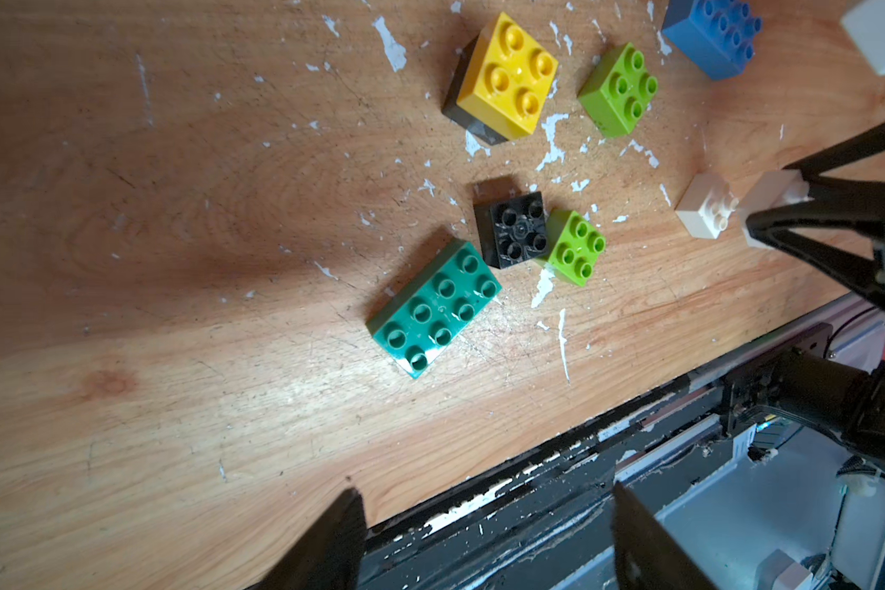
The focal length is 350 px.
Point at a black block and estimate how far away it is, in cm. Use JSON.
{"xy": [509, 221], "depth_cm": 18.3}
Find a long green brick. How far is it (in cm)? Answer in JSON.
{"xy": [446, 296], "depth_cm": 17.2}
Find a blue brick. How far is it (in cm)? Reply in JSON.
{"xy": [713, 28], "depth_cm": 21.6}
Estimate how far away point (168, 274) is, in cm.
14.0
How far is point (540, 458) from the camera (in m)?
0.264
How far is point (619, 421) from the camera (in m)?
0.295
